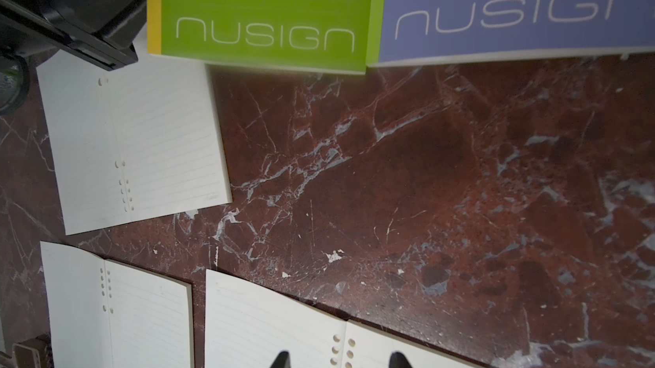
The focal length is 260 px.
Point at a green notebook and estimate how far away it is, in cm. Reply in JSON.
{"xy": [259, 21], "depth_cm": 17.2}
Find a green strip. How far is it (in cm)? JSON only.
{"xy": [374, 49], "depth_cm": 17.0}
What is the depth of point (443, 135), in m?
0.167
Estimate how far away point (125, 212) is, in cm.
30.3
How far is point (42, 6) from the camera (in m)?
0.151
